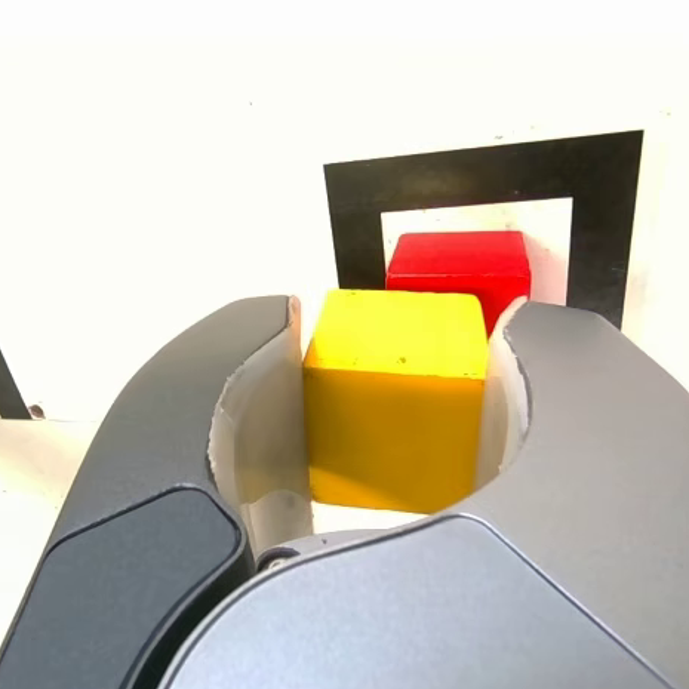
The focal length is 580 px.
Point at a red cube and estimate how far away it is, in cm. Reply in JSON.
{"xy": [483, 265], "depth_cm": 16.7}
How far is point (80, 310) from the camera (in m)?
0.254
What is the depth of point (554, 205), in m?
0.185
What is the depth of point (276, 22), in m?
0.180
